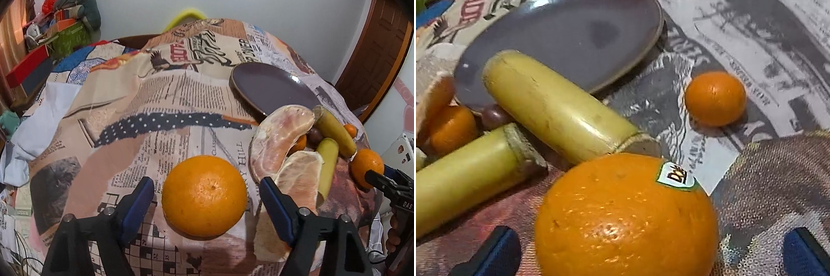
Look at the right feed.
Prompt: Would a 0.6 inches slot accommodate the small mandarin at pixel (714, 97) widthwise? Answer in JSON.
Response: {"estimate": false}

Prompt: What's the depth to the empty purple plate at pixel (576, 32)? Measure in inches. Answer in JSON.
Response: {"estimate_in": 11}

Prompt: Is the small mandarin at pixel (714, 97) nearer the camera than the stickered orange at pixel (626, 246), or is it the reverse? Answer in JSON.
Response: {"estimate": "stickered orange"}

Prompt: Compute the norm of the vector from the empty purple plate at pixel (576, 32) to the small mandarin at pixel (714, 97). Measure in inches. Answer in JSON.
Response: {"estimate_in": 7}

